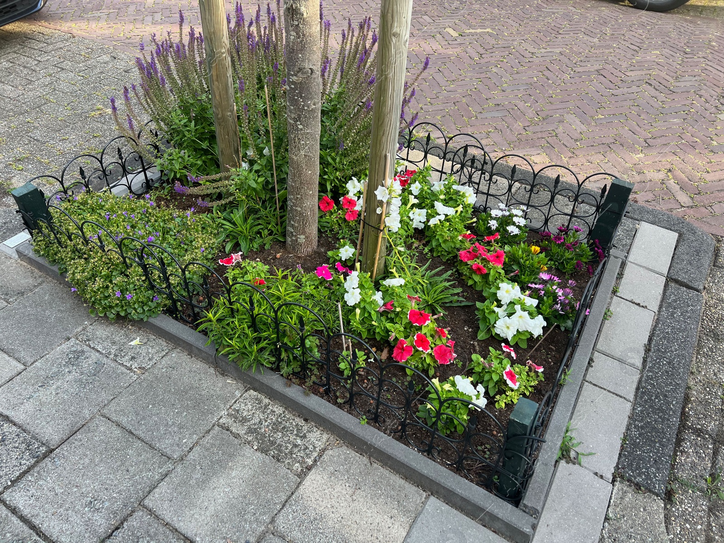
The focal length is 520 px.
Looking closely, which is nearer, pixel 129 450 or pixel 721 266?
pixel 129 450

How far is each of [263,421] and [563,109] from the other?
4544 millimetres

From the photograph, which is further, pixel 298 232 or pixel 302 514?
pixel 298 232

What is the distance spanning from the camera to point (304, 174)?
3.04 m

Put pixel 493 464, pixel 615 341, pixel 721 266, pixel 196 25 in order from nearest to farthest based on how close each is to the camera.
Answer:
pixel 493 464 → pixel 615 341 → pixel 721 266 → pixel 196 25

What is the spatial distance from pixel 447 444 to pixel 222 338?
1.26 metres

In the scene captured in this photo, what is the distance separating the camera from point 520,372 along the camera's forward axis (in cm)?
272

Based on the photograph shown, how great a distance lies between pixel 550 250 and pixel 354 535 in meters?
2.13

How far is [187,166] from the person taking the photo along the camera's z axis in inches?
146

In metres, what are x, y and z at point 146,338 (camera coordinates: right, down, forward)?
(-1.24, 0.39, 3.02)

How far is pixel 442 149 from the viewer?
4602 millimetres

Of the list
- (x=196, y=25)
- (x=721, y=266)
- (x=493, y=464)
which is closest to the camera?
(x=493, y=464)

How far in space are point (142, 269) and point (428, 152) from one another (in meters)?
2.61

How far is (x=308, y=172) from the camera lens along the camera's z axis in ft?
9.98

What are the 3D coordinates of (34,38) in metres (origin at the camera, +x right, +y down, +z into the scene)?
(-4.03, -2.87, 6.45)

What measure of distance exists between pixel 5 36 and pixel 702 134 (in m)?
8.03

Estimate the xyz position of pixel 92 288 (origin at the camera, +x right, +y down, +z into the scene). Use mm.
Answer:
(-1536, 97, 2982)

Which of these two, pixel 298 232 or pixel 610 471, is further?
pixel 298 232

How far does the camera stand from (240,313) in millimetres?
2723

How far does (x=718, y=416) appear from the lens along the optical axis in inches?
112

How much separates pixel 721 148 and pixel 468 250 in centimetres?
347

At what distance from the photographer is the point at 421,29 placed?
7.06 m

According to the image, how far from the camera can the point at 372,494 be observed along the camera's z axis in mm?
2379
